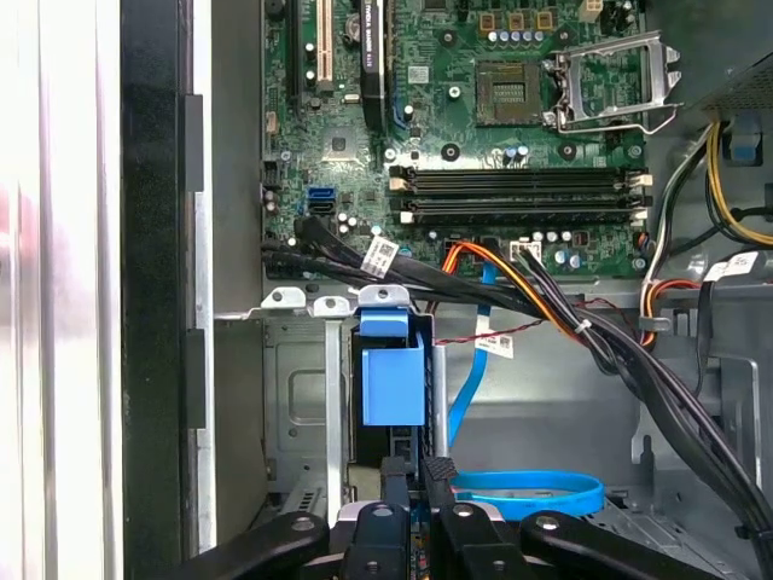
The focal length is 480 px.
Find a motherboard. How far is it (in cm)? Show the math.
Position in the image: (408, 129)
Edges: (265, 138), (643, 138)
Size in pixels = 643 - 265 = 378 px
Actual size ~ 24.1 cm
Depth = focal length * actual size / size in pixels = 480 * 24.1 / 378 = 30.6 cm
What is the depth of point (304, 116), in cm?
30.6
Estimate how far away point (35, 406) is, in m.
0.325
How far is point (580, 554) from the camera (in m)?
0.098
